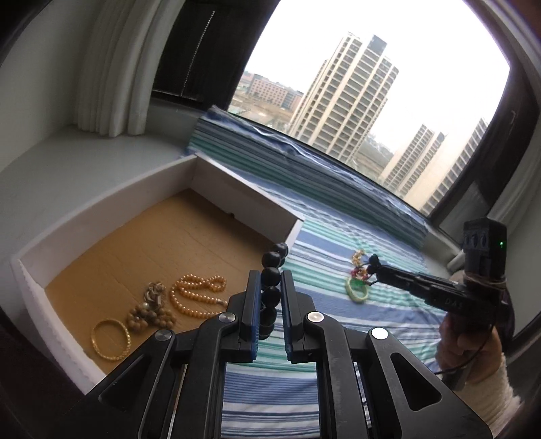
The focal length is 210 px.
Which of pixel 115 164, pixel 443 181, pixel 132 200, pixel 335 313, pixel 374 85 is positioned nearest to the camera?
pixel 132 200

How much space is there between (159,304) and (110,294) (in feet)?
0.31

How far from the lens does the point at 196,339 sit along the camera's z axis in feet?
0.21

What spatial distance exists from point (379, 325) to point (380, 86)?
3.007 feet

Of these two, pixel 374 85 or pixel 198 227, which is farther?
pixel 374 85

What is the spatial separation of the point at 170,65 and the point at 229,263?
2.790 ft

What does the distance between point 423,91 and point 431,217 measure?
75.5 centimetres

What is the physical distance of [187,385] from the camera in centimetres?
4.4

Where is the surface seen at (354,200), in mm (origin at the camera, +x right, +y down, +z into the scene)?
(358, -94, 811)

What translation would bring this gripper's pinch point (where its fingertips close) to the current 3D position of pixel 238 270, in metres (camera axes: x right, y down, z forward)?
(-0.061, 0.060, 0.284)

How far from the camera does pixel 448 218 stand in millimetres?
1009

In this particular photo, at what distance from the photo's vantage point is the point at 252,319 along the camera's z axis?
7.8cm

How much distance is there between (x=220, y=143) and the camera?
0.69 meters

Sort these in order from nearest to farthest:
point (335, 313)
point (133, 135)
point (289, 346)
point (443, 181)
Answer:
point (289, 346), point (335, 313), point (133, 135), point (443, 181)

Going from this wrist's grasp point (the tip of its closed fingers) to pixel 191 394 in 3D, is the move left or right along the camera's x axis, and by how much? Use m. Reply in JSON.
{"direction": "left", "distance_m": 0.021}

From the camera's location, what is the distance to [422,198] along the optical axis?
97.8 cm

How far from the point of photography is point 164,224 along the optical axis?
41.4cm

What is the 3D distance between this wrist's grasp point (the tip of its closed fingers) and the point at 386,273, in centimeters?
15.4

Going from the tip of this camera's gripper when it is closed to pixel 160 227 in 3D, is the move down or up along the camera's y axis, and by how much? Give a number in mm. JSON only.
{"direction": "up", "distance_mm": 26}

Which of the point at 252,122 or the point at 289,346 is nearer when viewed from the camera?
the point at 289,346

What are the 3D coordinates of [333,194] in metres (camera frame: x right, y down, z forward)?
(0.257, -0.116, 0.796)

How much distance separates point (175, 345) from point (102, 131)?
0.85 metres

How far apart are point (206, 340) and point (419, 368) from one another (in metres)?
0.08

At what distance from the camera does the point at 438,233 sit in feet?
3.22

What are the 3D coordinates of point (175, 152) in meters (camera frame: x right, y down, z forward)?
(-0.321, -0.245, 0.646)

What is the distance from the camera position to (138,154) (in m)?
0.56

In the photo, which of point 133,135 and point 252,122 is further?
point 252,122
